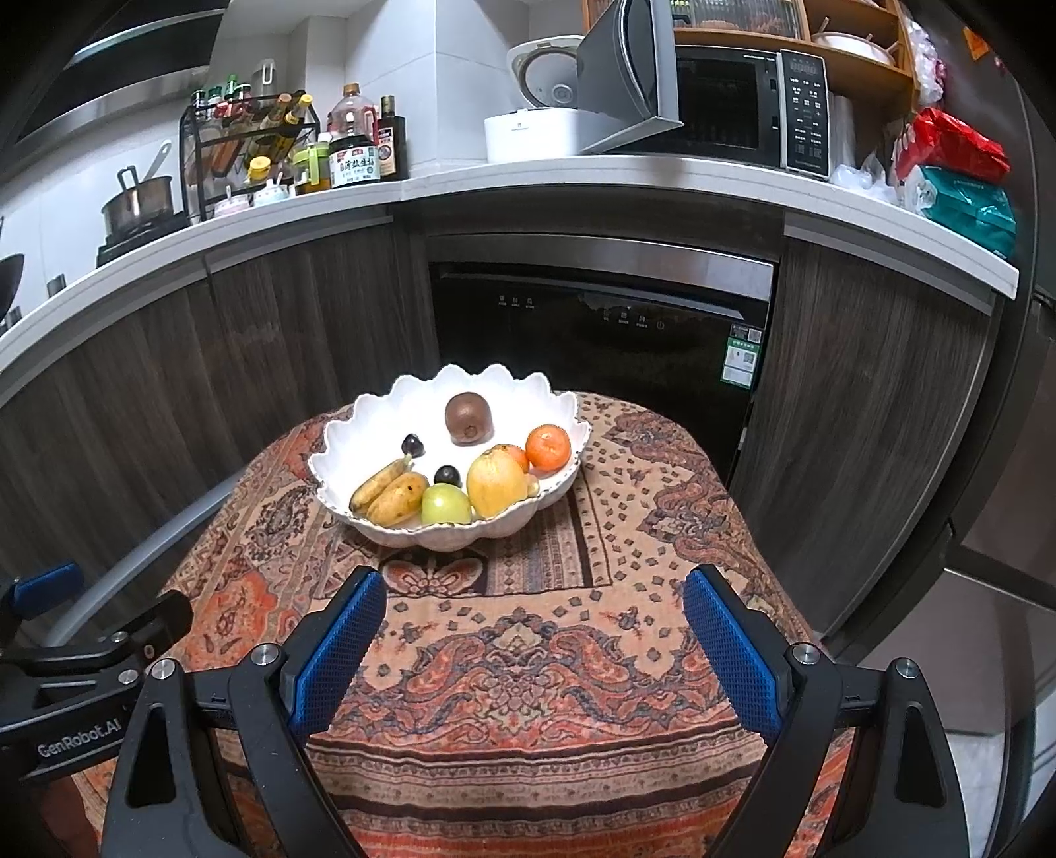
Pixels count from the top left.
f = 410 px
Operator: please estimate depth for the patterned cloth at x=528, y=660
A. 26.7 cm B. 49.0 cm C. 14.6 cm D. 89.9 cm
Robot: A. 26.7 cm
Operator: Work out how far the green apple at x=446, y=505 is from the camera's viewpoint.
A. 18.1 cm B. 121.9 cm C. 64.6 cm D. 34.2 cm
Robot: D. 34.2 cm
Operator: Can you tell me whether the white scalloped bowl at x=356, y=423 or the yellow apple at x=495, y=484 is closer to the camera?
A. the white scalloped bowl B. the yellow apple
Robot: B. the yellow apple
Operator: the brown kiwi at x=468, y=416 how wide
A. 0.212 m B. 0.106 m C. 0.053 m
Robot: C. 0.053 m
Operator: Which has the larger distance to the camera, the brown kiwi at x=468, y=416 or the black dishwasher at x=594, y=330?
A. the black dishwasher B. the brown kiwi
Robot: A. the black dishwasher
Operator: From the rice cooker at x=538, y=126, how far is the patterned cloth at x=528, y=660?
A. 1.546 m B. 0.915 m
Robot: B. 0.915 m
